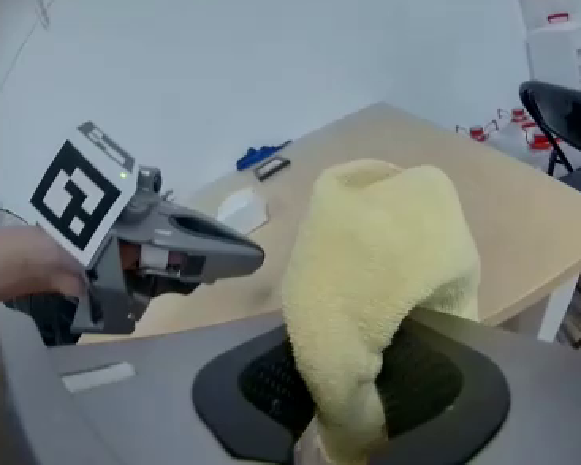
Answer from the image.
camera distance: the spot at <393, 21> less than the spot at <553, 165>?
No

Where in the image do you see the cloth, and how far from the camera (in cm)?
<374, 266>, 7.5 centimetres

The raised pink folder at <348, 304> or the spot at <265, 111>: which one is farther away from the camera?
I can't tell, because I don't see any raised pink folder.

